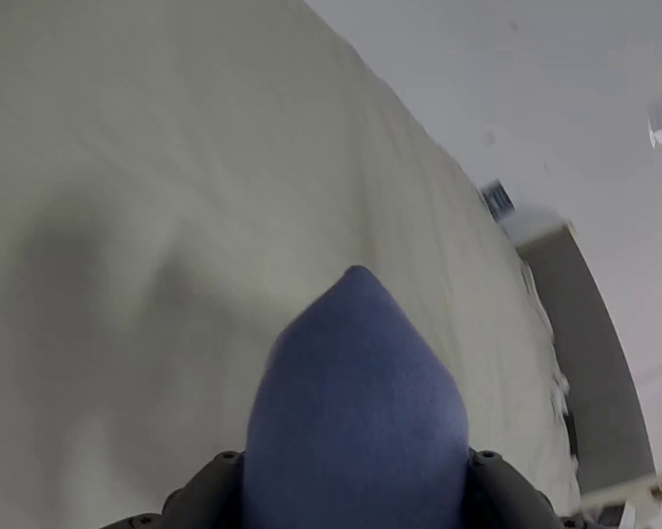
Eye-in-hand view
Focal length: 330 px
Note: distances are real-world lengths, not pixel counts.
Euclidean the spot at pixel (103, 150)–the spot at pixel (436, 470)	0.230 meters
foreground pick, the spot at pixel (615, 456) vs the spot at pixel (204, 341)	The spot at pixel (204, 341)
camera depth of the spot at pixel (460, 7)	0.779 meters
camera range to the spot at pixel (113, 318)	0.143 meters
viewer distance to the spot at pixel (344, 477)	0.070 meters
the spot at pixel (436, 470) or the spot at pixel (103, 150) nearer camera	The spot at pixel (436, 470)
